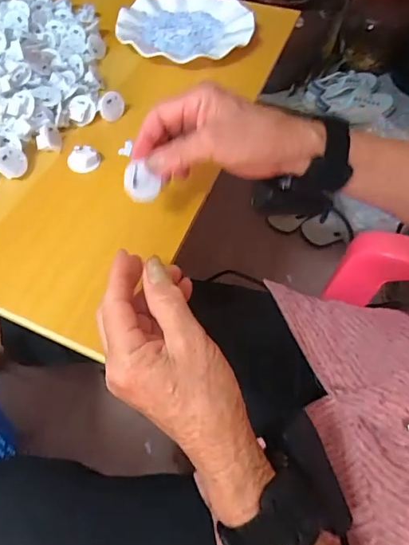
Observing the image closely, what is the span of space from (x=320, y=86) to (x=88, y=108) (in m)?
0.93

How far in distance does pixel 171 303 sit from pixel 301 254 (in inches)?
29.75

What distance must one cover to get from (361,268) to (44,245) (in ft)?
1.07

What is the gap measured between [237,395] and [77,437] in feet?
2.19

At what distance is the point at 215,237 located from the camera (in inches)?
39.34

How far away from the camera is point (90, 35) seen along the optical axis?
543 mm

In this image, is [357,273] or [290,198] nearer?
[290,198]

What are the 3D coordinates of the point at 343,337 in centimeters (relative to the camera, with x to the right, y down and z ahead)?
(13.1, 5.6, 48.6)

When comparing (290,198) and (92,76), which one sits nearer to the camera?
(290,198)

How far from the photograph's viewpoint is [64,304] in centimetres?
36.5

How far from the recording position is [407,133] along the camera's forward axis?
105.7 cm

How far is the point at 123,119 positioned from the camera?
49.4 centimetres

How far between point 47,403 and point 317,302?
0.57 metres

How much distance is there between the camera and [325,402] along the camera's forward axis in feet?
1.42

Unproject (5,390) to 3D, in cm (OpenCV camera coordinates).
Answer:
(-36.3, 20.4, 83.3)

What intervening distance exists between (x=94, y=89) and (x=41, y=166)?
13.1 centimetres

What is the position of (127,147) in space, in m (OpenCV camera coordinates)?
(-0.084, -0.138, 0.470)

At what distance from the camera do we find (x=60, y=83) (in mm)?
467

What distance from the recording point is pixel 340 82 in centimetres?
123.6

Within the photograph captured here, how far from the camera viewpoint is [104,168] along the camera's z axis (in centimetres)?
45.4
